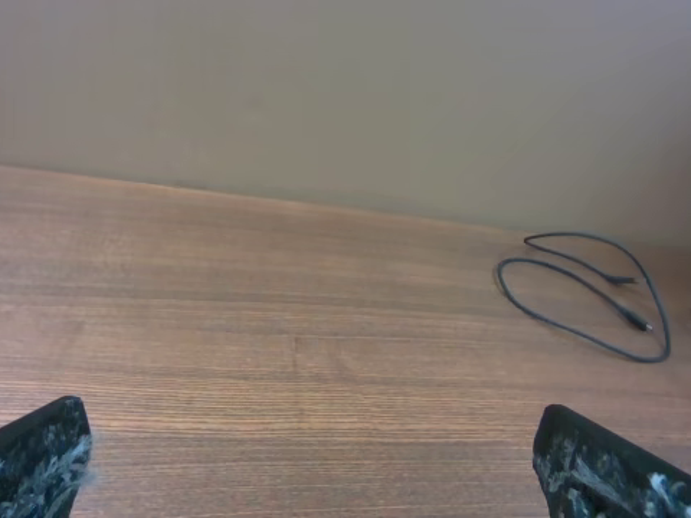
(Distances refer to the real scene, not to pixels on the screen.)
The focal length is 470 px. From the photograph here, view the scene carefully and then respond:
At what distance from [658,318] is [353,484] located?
466 mm

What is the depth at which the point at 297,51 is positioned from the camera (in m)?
0.54

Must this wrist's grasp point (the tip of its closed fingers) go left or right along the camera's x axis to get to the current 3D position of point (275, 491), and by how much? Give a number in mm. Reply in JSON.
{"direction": "left", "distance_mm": 34}

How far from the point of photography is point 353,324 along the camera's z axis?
1.381ft

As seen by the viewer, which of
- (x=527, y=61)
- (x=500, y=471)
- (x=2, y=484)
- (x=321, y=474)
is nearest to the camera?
(x=2, y=484)

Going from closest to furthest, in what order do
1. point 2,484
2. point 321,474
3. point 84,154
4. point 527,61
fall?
point 2,484
point 321,474
point 84,154
point 527,61

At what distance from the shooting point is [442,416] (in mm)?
348

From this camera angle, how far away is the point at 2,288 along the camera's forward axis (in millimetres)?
354

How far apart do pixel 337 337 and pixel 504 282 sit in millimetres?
252

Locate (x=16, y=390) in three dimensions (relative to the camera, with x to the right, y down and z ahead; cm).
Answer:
(-20.7, 8.3, 28.0)

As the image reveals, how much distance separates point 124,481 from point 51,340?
13.2cm

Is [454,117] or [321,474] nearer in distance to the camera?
[321,474]

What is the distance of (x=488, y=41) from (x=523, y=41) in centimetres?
4.5

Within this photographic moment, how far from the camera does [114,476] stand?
249 mm

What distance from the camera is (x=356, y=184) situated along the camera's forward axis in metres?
0.65

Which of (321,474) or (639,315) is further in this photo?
(639,315)

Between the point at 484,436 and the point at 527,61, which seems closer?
the point at 484,436

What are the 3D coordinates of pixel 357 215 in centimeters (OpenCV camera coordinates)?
(1.5, -5.9, 62.9)

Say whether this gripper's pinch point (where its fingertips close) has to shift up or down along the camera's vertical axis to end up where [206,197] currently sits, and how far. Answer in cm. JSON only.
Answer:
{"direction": "up", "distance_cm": 11.1}

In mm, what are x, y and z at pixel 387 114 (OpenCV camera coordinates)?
(54, -186, 605)

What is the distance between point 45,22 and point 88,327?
0.36 meters

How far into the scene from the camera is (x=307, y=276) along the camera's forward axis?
470mm

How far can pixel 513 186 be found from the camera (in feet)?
2.29

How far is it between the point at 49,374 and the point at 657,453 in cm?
44.6

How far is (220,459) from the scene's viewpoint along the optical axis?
274 mm

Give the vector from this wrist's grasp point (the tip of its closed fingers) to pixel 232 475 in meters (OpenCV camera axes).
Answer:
(-0.060, 0.092, 0.173)

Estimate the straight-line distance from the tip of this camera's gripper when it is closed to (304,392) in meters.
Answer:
0.25
